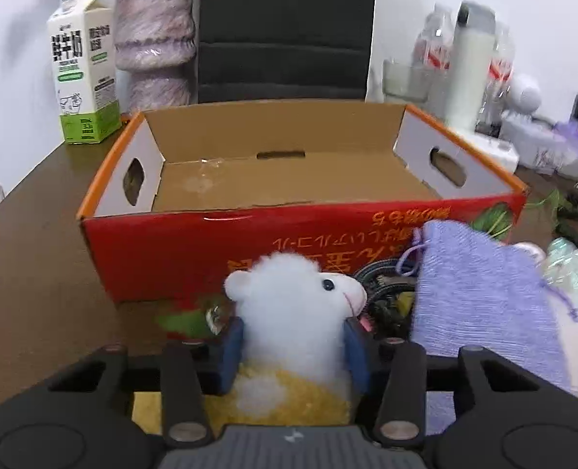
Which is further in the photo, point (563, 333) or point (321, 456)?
point (563, 333)

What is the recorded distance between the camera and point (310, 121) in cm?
41.7

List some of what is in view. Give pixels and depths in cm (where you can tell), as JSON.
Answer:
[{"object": "red cardboard box", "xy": [298, 247]}, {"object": "black paper bag", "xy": [286, 14], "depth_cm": 44.7}, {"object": "milk carton", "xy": [82, 72], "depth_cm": 40.6}]

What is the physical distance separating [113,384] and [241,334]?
0.066 meters

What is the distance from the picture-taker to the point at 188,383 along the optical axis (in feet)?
0.254

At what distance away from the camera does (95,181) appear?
0.226 metres

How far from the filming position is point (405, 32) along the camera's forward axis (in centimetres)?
55.3

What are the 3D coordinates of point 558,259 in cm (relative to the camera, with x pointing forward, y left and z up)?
(21.5, -20.0, -1.9)

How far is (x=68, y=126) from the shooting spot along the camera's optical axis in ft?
1.498

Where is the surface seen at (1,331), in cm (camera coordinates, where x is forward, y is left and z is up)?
(19.8, 21.3, -7.2)

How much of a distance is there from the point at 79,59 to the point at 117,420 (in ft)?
1.654

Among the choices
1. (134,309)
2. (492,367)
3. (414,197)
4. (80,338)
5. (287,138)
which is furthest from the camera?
(287,138)

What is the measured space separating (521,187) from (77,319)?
355mm

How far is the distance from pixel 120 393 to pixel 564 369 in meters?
0.198

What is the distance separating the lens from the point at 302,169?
410 mm

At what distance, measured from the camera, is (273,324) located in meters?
0.140

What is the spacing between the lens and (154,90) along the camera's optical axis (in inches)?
19.73

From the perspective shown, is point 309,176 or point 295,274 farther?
point 309,176
